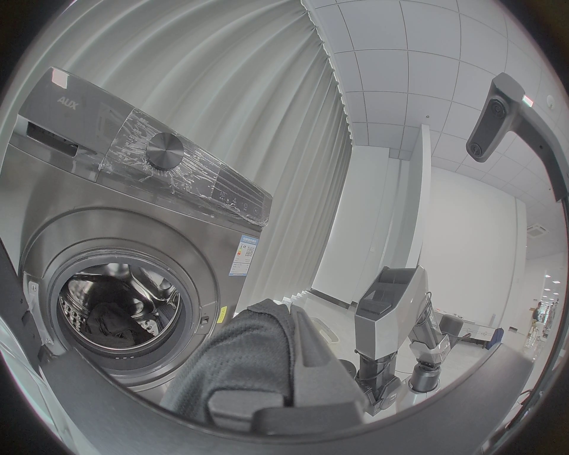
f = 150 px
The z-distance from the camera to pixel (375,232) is 2387 millimeters.
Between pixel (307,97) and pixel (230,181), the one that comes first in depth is pixel (230,181).
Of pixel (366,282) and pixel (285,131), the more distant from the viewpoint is pixel (366,282).
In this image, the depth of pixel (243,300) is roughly 1171 millimeters.
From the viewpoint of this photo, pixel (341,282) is 2405 millimeters away.
